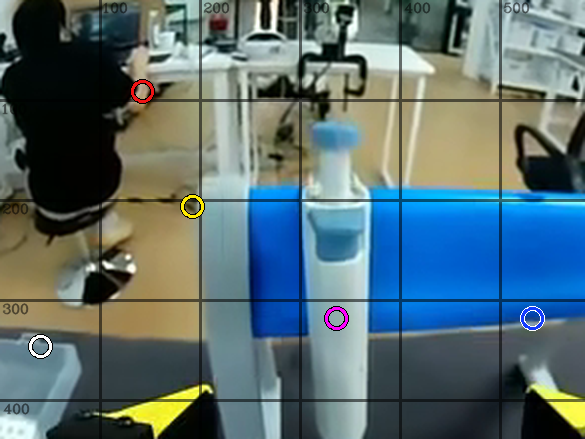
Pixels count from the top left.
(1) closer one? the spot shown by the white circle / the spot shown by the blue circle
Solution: The closer one is the spot shown by the blue circle.
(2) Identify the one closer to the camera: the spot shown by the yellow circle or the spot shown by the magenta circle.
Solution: The spot shown by the magenta circle is nearer.
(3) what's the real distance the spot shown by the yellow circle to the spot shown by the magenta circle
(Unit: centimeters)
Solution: Just about 200.1 cm.
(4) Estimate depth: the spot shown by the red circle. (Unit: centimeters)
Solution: It's 143.5 cm away.
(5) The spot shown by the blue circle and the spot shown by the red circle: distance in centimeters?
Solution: Looks like 150.7 cm.
